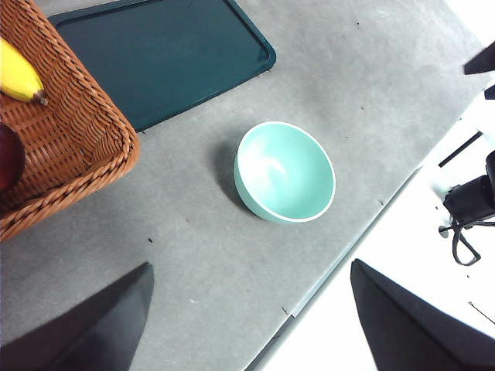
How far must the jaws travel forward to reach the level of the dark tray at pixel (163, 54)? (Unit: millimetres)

366 millimetres

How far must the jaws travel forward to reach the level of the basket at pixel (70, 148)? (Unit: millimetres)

231 millimetres

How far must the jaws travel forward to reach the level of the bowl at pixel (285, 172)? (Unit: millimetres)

323 millimetres

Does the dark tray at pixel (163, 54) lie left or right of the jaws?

left

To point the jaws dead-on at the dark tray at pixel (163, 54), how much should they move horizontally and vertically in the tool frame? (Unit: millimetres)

113 millimetres to the left and 71 millimetres up

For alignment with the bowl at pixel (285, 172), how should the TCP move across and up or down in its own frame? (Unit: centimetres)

4.1 centimetres to the right and 7.1 centimetres down

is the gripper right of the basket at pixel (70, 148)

yes

